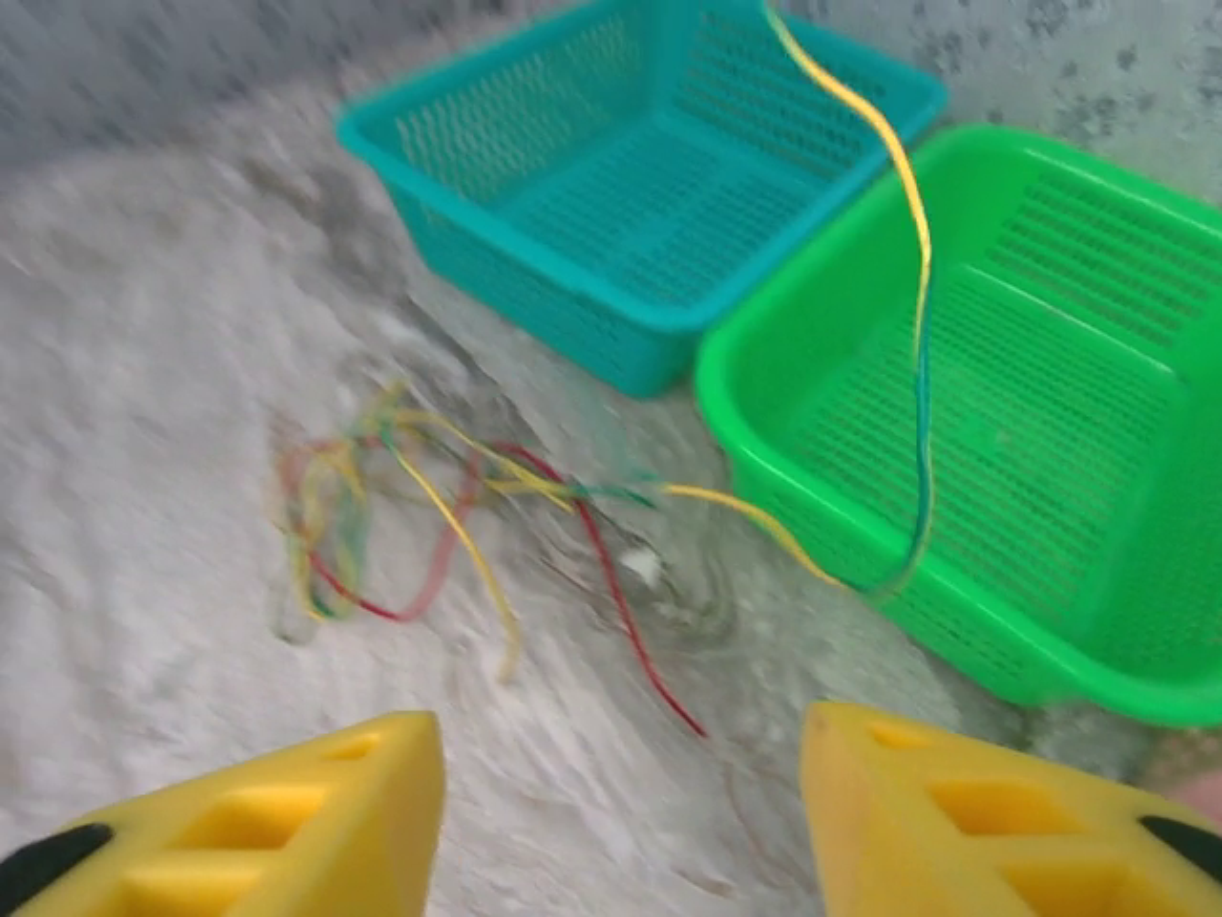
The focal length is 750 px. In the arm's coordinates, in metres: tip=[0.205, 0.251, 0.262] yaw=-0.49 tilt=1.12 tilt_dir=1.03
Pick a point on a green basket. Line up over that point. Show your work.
Green basket: pixel (1066, 583)
Going straight down, the gripper lands: below the image
Error right in the image ≈ 0.265 m
Error up in the image ≈ 0.165 m
Image right, in the arm's axes = (cos(yaw), sin(yaw)) = (cos(-0.49), sin(-0.49)) = (0.882, -0.471)
Image up, in the arm's axes = (-sin(yaw), cos(yaw)) = (0.471, 0.882)
Move = error right × image right + error up × image up = 0.265 × (0.882, -0.471) + 0.165 × (0.471, 0.882) = (0.311, 0.021) m
Target = tip + move = (0.205, 0.251) + (0.311, 0.021) = (0.516, 0.272) m
Length of the move = √(0.311² + 0.021²) = 0.312 m
Lined up before moving (within 0.02 m)? 0.312 ≥ 0.02, so no
